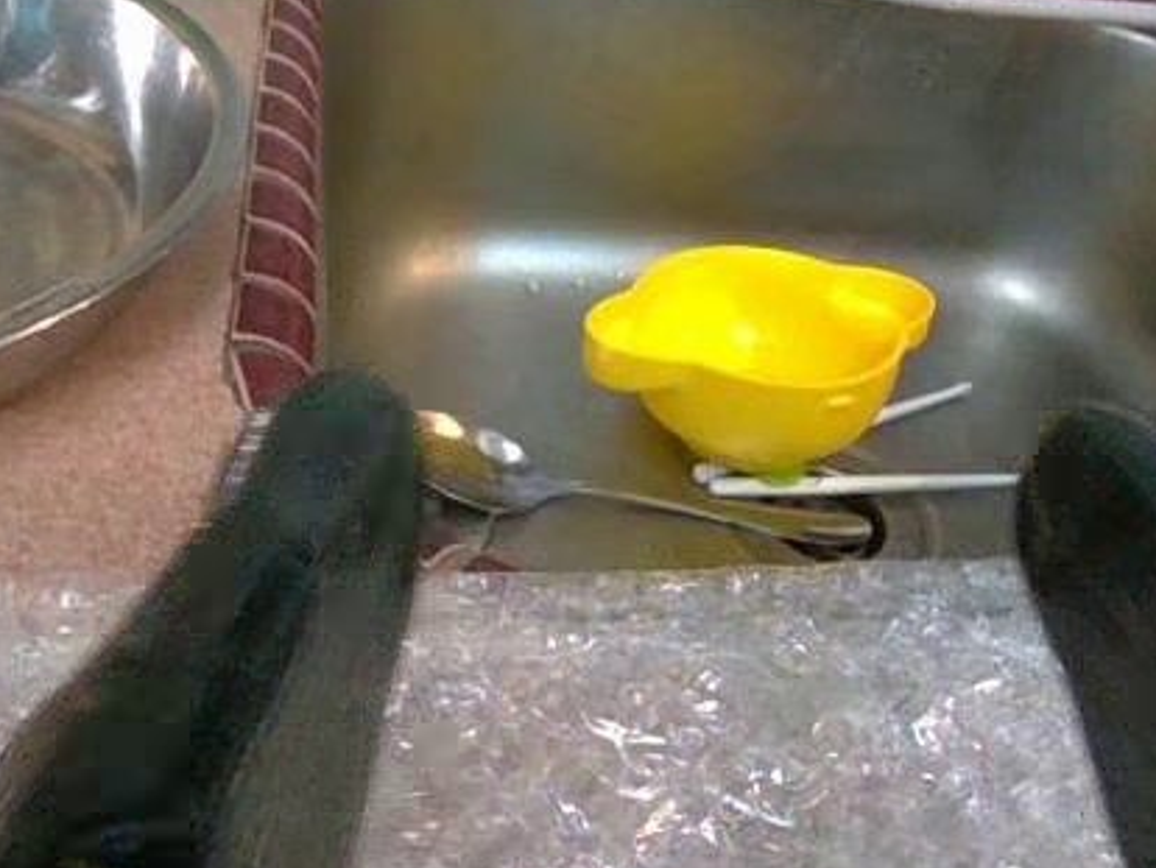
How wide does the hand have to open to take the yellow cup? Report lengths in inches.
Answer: 4.6 inches
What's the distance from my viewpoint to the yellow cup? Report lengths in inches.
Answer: 17.7 inches
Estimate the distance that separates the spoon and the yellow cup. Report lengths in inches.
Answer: 3.8 inches
